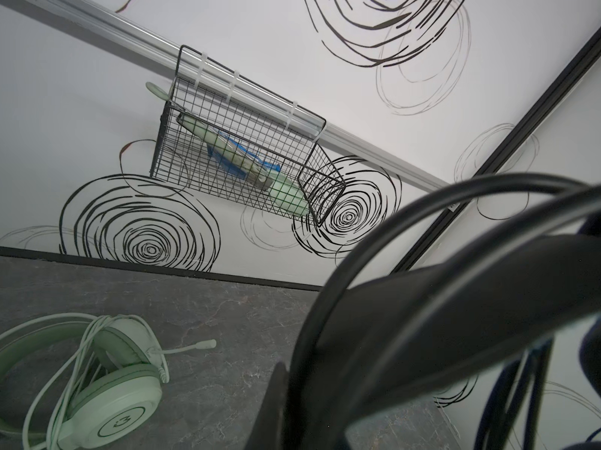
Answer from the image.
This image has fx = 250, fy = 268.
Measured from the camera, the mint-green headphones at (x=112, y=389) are 0.304m away.
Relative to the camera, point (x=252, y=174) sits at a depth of 0.343m.
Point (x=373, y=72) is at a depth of 0.492m.
